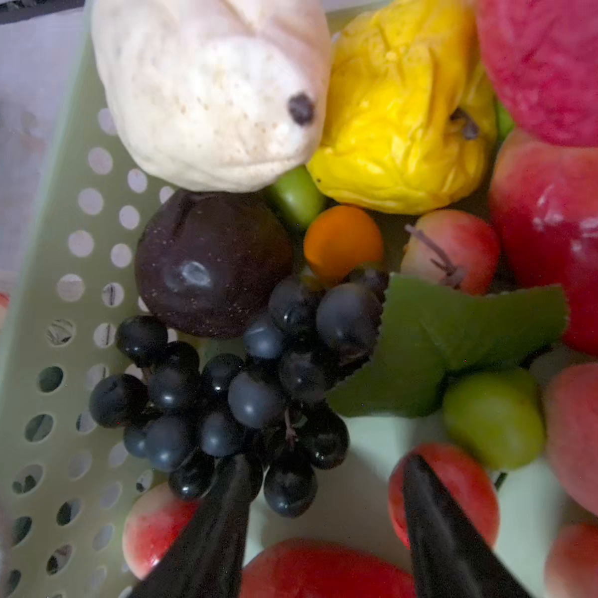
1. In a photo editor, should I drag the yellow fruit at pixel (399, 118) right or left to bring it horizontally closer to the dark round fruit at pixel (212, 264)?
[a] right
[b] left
b
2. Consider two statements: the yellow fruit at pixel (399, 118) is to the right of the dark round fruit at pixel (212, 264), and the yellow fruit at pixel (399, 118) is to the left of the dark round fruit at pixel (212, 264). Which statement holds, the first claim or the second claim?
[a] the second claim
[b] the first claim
b
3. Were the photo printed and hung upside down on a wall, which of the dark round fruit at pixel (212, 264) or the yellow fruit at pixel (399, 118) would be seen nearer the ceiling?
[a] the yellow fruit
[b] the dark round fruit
b
